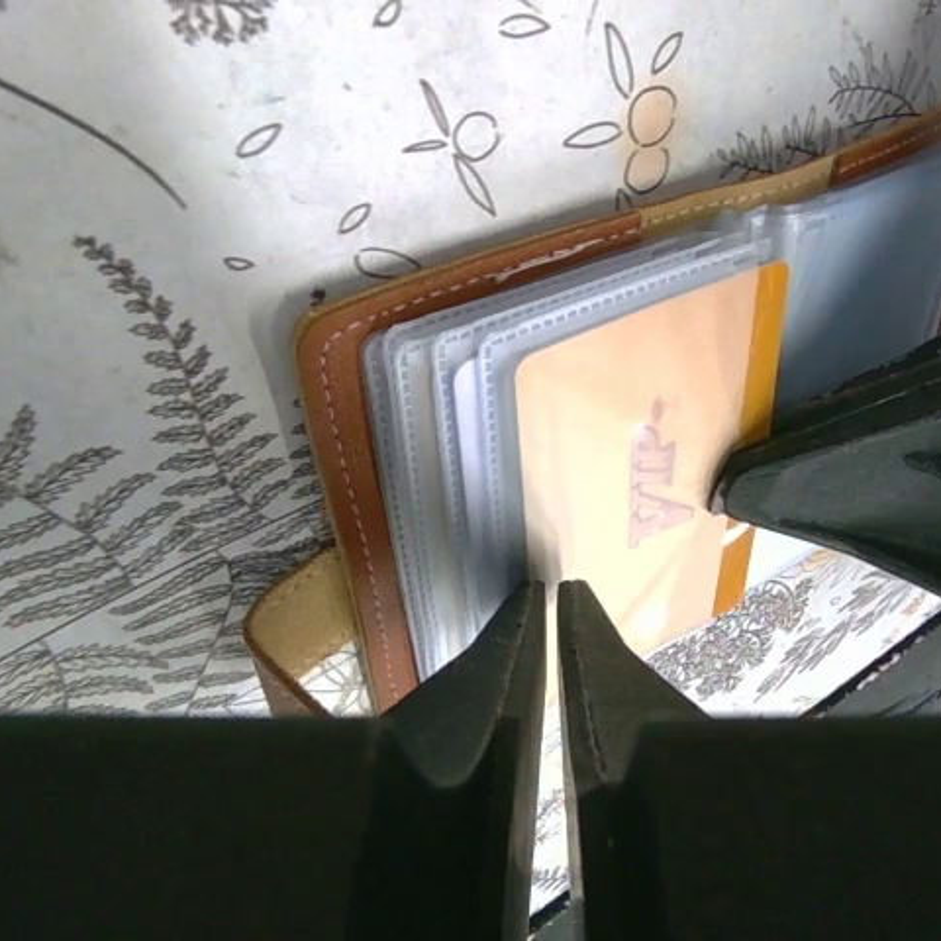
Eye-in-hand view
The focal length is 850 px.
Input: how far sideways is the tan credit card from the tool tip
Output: right by 1.6 cm
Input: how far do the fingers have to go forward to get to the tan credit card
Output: roughly 2.3 cm
